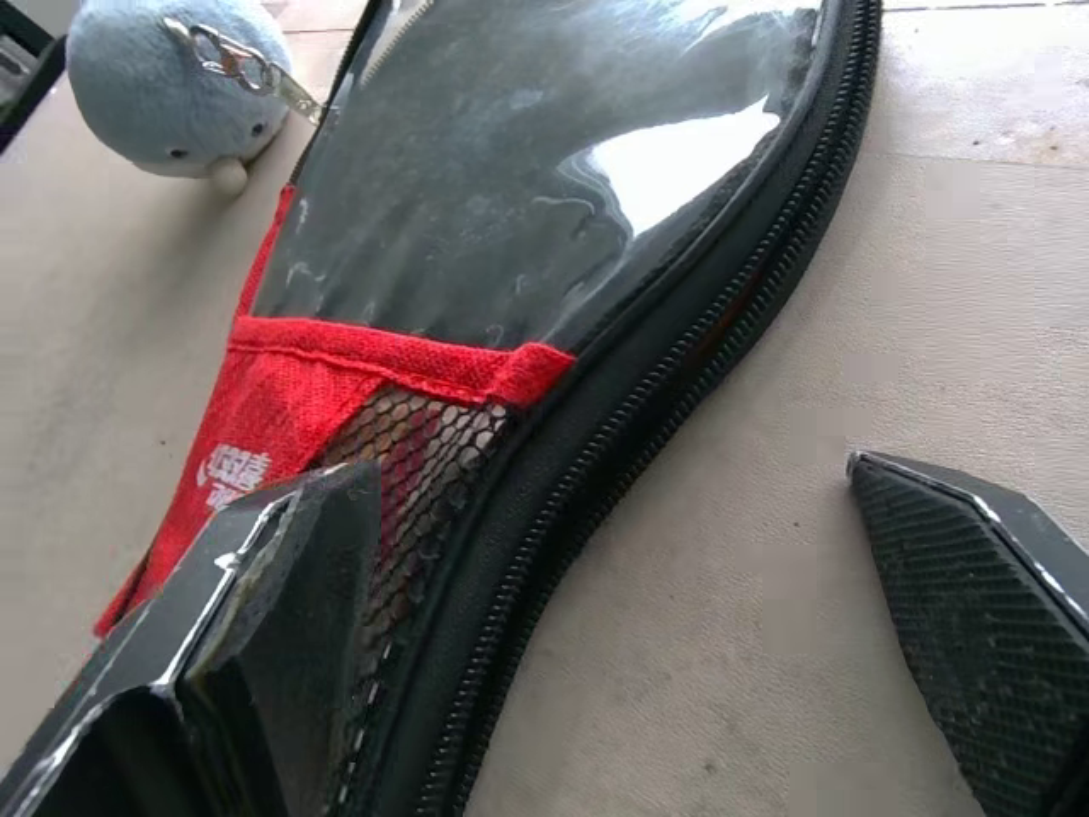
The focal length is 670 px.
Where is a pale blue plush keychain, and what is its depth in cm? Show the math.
Location: (172, 87)
Edge pixels: (75, 98), (313, 98)
Size in pixels = 313 - 75 = 238 px
Physical size ≈ 8.1 cm
Depth = focal length × physical size / size in pixels = 670 × 8.1 / 238 = 22.8 cm
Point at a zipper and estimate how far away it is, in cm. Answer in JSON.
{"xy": [681, 365], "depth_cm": 10.4}
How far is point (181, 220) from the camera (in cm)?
25.7
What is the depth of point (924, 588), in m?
0.08
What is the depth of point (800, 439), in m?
0.11
